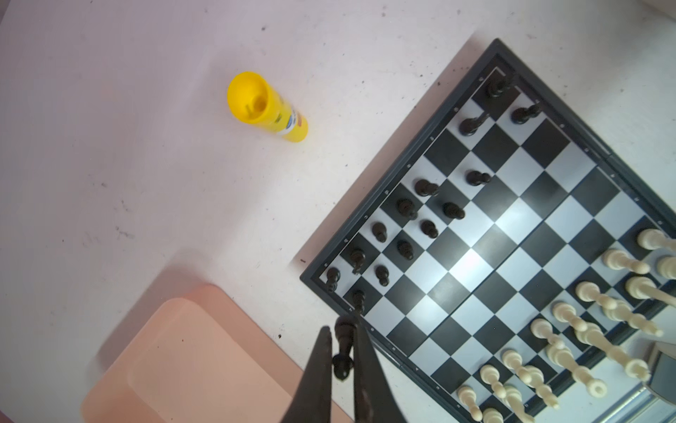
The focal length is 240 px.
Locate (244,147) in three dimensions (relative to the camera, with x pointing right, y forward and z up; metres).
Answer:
(-0.094, 0.231, 0.056)

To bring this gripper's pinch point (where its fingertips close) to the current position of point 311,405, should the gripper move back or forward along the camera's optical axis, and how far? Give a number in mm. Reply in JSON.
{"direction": "back", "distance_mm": 33}

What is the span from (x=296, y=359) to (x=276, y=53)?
0.952 feet

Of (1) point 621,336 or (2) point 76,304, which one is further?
(2) point 76,304

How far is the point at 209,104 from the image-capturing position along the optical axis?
0.748 feet

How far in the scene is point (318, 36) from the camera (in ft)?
0.694

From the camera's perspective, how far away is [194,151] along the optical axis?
235mm

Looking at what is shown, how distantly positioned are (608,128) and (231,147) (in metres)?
0.340

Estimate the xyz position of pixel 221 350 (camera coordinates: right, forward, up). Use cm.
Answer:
(-13.2, 26.2, -14.8)

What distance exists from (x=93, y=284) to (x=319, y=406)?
1.122 feet

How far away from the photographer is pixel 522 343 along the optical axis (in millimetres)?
215

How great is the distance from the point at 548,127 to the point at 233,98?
232mm

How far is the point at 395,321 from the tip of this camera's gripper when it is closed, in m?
0.145

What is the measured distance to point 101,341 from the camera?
276mm

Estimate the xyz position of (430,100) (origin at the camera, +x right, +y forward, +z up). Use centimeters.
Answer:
(8.0, 21.1, 9.0)

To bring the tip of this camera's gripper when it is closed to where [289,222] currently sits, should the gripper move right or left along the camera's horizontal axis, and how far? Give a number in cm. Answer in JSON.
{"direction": "left", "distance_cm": 5.0}

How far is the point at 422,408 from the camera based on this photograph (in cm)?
25.5

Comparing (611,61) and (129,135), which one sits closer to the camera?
(611,61)

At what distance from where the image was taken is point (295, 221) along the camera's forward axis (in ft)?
0.777

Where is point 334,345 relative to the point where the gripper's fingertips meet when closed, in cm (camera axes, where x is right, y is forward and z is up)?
(-0.5, 12.7, -7.0)

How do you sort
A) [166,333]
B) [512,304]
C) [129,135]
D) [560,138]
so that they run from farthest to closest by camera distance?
[166,333] → [129,135] → [512,304] → [560,138]

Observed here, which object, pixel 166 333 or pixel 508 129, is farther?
pixel 166 333

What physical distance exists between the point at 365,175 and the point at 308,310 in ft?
0.472

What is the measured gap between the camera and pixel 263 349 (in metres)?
0.236

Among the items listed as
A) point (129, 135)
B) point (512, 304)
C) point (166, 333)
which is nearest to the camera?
point (512, 304)

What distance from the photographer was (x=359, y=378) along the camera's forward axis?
67mm

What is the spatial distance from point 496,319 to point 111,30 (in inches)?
17.32
